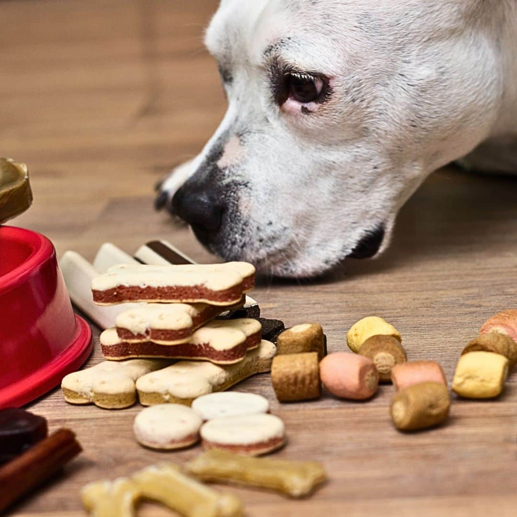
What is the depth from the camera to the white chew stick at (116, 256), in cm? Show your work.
Edges: (93, 267), (133, 258)
Real size parallel to the image plane: about 2.1 cm
Size in pixels = sqrt((133 - 93)^2 + (267 - 258)^2) = 41 px
Focal length: about 1610 px
Distance from the camera = focal length * real size / size in pixels = 1610 * 2.1 / 41 = 82.5 cm
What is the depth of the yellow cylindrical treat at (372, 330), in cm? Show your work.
Edges: (346, 343), (397, 329)
Real size parallel to the image plane: about 2.3 cm
Size in pixels = sqrt((397 - 346)^2 + (343 - 329)^2) = 53 px
Distance from the camera = focal length * real size / size in pixels = 1610 * 2.3 / 53 = 69.9 cm
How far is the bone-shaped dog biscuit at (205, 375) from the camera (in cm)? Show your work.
Edges: (137, 392), (273, 357)
Real size parallel to the image plane: about 6.0 cm
Size in pixels = sqrt((273 - 137)^2 + (392 - 357)^2) = 140 px
Distance from the camera = focal length * real size / size in pixels = 1610 * 6.0 / 140 = 69.0 cm
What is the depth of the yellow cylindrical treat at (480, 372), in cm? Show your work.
Edges: (453, 375), (507, 375)
Real size parallel to the image plane: about 2.2 cm
Size in pixels = 507 - 453 = 54 px
Distance from the camera = focal length * real size / size in pixels = 1610 * 2.2 / 54 = 65.6 cm
